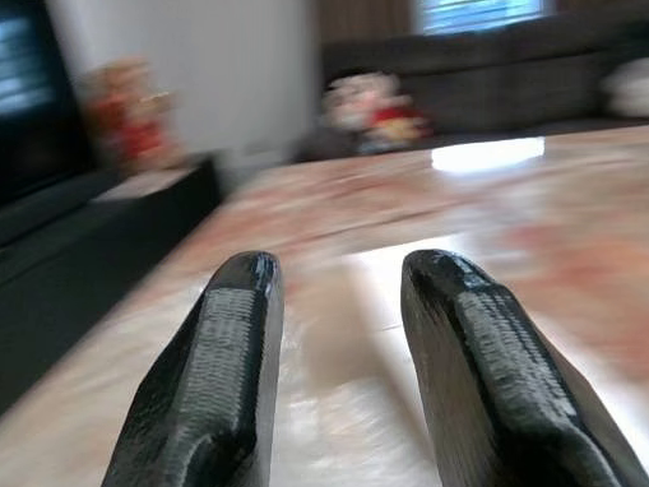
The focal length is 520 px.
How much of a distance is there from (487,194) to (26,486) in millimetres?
540

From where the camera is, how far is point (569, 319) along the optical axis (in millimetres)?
357

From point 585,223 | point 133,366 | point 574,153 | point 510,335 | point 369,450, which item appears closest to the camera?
point 510,335

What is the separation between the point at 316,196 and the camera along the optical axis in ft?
2.459

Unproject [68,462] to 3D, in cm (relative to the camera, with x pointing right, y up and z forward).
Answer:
(-14.9, -12.7, 29.9)

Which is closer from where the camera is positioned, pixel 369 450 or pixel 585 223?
pixel 369 450

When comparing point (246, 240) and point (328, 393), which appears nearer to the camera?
point (328, 393)

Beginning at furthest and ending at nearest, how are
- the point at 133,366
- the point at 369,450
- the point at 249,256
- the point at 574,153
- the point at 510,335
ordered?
the point at 574,153 → the point at 133,366 → the point at 369,450 → the point at 249,256 → the point at 510,335

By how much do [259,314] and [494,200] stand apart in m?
0.570

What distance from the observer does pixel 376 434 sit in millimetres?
284

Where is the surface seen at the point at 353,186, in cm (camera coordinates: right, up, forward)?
(4.3, 8.6, 78.0)

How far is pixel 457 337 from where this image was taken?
0.231 feet

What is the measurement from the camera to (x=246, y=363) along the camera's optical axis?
0.203ft

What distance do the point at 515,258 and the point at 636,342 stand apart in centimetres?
14.2

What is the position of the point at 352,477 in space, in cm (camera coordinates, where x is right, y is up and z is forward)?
(1.3, -11.5, 26.0)

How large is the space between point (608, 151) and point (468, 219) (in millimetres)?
437

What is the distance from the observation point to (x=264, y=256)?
0.293ft

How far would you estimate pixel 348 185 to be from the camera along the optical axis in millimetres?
793

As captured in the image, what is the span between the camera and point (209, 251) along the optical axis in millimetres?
577

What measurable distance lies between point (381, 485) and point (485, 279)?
205 mm

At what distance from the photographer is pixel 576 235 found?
0.478 meters

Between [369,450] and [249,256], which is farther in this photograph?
[369,450]

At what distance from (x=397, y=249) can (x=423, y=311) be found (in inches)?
16.47
